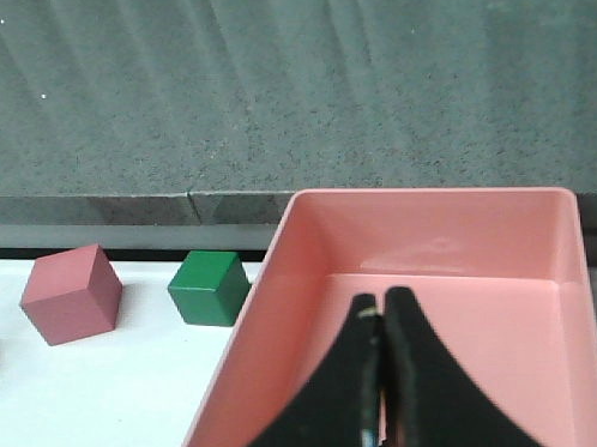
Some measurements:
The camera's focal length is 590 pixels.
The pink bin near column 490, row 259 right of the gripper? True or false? True
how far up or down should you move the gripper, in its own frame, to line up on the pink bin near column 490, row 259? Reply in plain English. The TCP, moving up or down in the gripper's own frame to center on the pink bin near column 490, row 259, needs to go 18.1 cm down.
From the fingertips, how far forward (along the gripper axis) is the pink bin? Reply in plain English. The forward distance from the fingertips along the tool axis to the pink bin is 36.0 cm.
